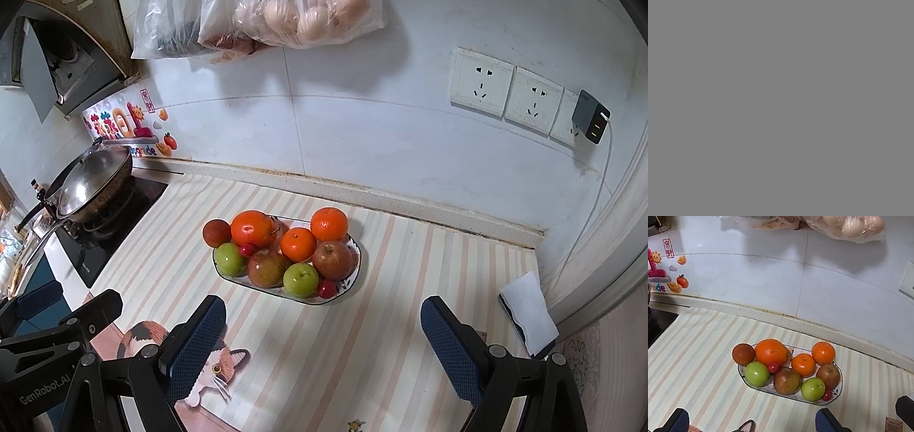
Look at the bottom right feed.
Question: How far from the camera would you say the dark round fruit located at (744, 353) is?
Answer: 0.390m

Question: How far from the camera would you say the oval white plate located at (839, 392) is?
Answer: 0.386m

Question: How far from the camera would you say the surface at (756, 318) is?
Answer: 0.587m

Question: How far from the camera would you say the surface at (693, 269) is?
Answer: 0.532m

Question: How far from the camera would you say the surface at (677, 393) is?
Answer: 0.355m

